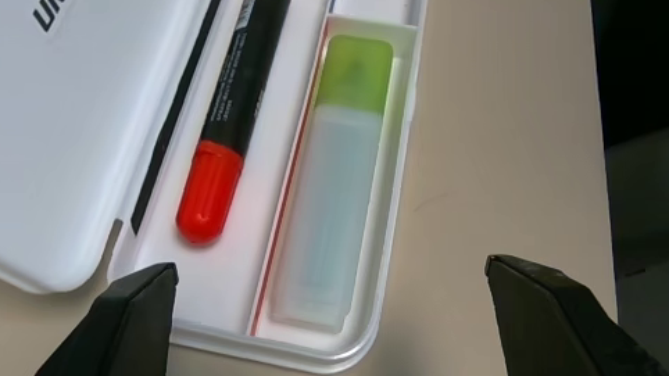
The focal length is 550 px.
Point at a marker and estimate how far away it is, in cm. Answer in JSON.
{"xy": [224, 144], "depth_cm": 18.7}
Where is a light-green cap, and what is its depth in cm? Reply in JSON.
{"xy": [356, 75], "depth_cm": 20.2}
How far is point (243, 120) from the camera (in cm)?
19.4
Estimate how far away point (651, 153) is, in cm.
37.6
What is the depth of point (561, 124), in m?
0.214
